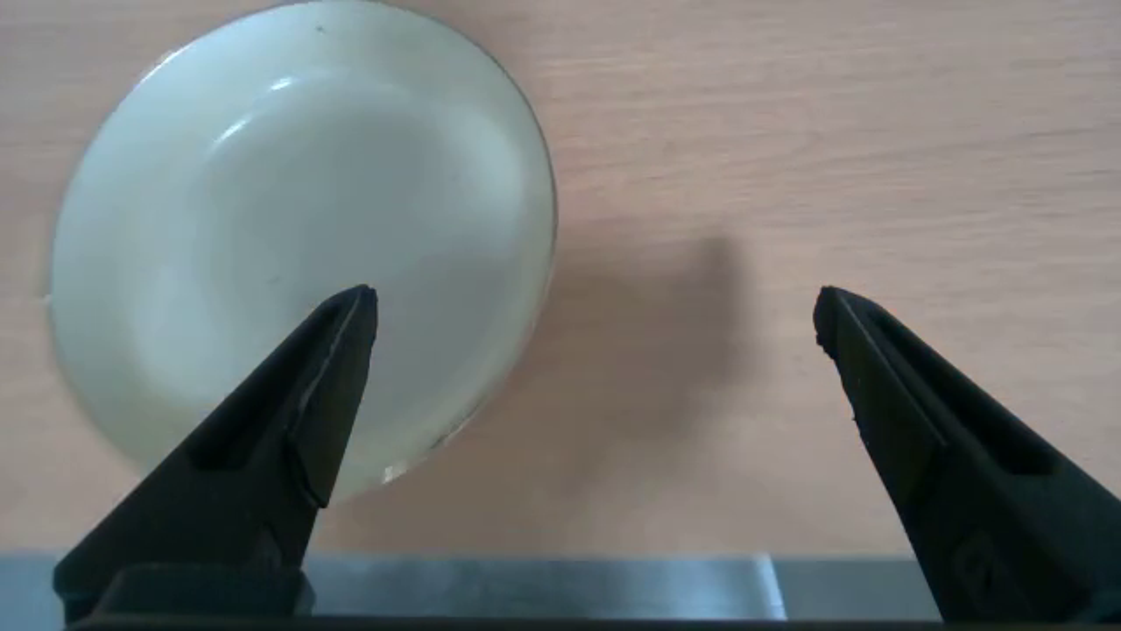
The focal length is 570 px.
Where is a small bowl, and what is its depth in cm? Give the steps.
Location: (298, 246)
Endpoints: (60, 213), (550, 276)
Apparent size = √((550 - 60)² + (276 - 213)²) = 494 px
Actual size ≈ 15.6 cm
Depth = focal length × actual size / apparent size = 570 × 15.6 / 494 = 18.0 cm
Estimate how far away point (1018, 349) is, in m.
0.164
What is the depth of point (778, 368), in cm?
16.6
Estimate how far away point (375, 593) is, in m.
0.161
